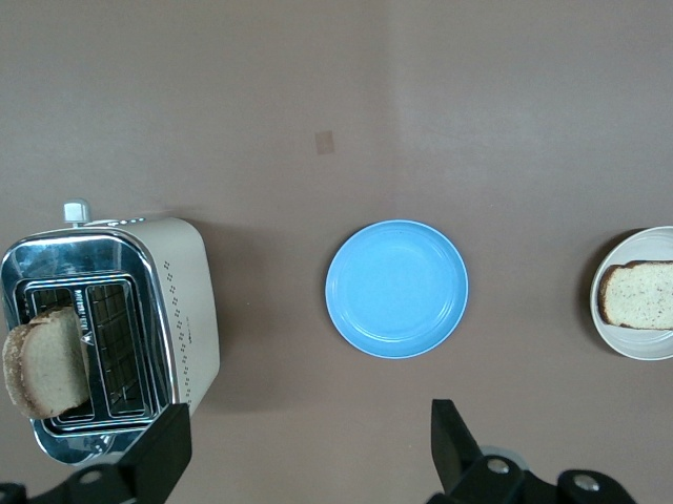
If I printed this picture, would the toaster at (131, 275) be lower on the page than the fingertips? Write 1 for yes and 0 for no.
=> 0
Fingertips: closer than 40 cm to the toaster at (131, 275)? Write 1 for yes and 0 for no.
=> 1
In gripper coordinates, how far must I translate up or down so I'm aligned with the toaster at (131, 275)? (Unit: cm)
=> up: 2.4 cm
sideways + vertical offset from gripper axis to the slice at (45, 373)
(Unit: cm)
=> left: 26.7 cm, then down: 6.6 cm
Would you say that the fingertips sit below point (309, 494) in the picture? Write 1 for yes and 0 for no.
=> 0
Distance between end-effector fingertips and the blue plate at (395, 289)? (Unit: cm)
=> 42.5 cm
